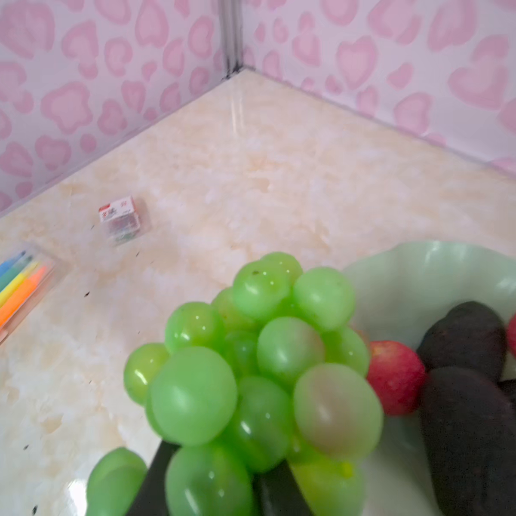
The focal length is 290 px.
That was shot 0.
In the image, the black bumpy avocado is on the right.
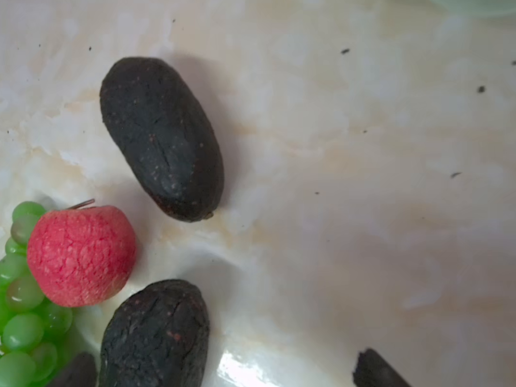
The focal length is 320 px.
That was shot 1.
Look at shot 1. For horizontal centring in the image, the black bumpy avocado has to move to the right.
